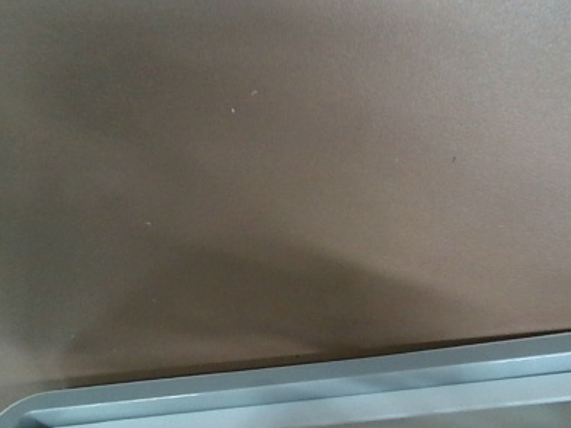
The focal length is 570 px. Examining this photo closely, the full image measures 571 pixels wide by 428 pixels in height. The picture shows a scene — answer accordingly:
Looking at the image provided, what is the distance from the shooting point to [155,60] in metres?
0.17

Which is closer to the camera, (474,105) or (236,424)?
(474,105)

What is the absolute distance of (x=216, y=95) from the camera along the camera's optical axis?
17.1cm

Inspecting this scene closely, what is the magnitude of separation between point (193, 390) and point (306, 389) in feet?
0.14

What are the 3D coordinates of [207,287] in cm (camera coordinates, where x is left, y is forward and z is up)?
(2.7, 20.0, -2.6)

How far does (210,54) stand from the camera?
16.6 cm

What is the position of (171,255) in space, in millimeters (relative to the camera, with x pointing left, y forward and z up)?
(39, 197, -14)

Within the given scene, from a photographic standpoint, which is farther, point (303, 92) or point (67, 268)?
point (67, 268)

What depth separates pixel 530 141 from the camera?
0.539ft

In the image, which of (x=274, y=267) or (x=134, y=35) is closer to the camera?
(x=134, y=35)

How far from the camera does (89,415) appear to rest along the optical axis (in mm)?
209

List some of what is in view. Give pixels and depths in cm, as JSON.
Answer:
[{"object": "drawer", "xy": [369, 387], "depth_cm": 19.1}]

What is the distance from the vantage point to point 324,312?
0.654ft

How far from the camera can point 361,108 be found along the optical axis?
0.17m

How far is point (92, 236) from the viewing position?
0.20 meters

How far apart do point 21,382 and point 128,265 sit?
7.7 cm

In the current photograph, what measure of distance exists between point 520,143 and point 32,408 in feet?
0.64

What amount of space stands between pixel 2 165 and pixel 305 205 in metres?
0.10
